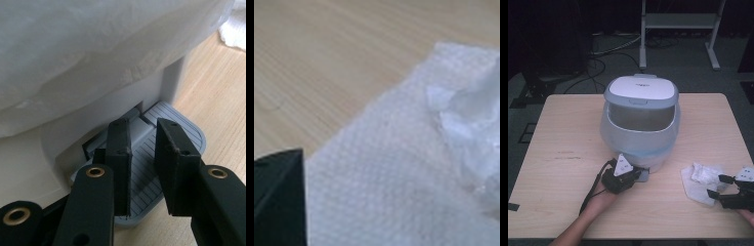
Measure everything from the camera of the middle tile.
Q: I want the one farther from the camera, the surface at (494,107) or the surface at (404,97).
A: surface at (404,97)
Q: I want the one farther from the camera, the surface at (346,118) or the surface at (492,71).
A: surface at (346,118)
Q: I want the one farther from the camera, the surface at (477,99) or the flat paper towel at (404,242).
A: surface at (477,99)
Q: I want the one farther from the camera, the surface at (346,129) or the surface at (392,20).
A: surface at (392,20)
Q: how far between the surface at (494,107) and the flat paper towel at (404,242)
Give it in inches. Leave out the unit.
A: 2.2
